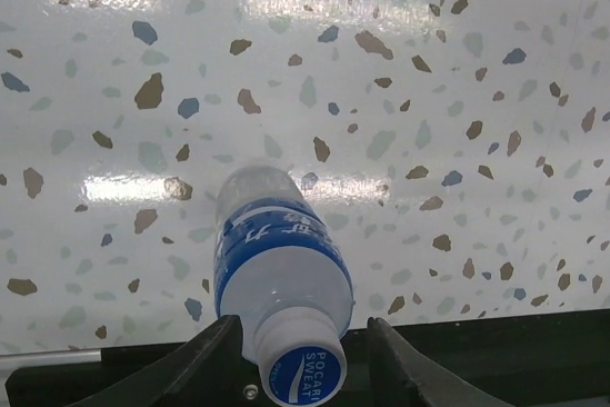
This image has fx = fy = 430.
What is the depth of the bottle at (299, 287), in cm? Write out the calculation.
Physical span ≈ 5.8 cm
Endpoints: (215, 287), (351, 287)
Span in the image = 351 − 215 = 136 px
Distance = focal length × physical span / span in the image = 430 × 5.8 / 136 = 18.3 cm
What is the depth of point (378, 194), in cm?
35.0
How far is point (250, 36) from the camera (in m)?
0.288
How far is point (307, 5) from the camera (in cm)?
28.9
